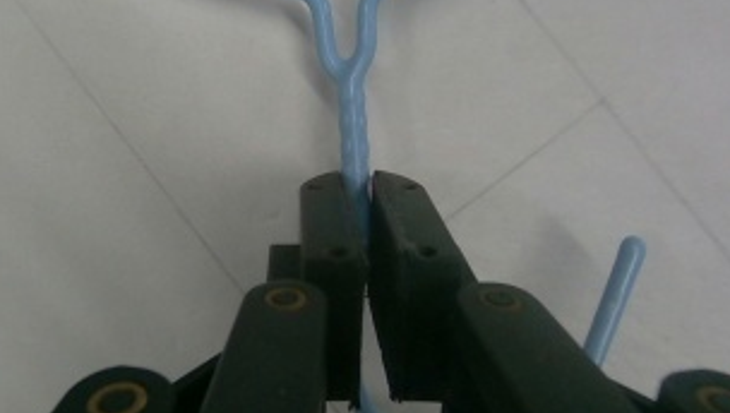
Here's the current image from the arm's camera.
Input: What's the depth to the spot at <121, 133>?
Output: Around 11.8 centimetres
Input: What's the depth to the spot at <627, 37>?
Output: Around 12.3 centimetres
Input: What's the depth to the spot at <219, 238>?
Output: Around 12.0 centimetres
